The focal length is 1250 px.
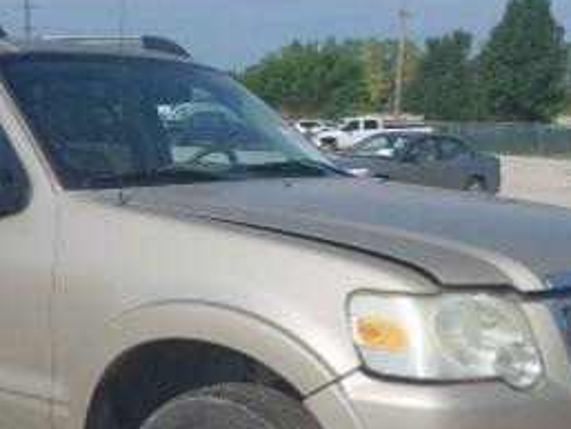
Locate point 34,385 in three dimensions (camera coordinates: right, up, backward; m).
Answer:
(-0.88, -0.60, -4.30)

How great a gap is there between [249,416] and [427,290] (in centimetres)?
65

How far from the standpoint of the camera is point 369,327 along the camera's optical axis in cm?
354

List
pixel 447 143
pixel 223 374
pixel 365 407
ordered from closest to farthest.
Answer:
pixel 365 407 → pixel 223 374 → pixel 447 143

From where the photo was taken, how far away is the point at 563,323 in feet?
12.1

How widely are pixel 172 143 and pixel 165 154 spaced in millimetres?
91

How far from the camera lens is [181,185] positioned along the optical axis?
458 centimetres

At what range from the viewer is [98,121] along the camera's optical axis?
4.73 m

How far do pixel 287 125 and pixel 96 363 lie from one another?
6.58ft

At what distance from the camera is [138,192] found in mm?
4382

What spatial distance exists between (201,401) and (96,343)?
0.47 meters

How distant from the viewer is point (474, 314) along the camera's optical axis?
3576 mm

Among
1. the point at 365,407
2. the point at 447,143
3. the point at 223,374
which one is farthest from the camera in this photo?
the point at 447,143

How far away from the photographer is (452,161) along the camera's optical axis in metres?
25.5

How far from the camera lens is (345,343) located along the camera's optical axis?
3.55m

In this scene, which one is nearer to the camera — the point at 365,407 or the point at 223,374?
the point at 365,407

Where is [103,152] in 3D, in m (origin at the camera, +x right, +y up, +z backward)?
(-0.67, 0.23, -4.59)

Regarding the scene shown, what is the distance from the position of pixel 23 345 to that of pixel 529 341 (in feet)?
5.81

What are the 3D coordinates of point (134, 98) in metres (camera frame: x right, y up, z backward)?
(-0.59, 0.45, -4.95)

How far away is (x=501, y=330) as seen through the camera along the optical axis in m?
3.59

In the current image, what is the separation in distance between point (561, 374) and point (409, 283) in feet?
1.70

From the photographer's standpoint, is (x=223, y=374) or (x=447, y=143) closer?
(x=223, y=374)
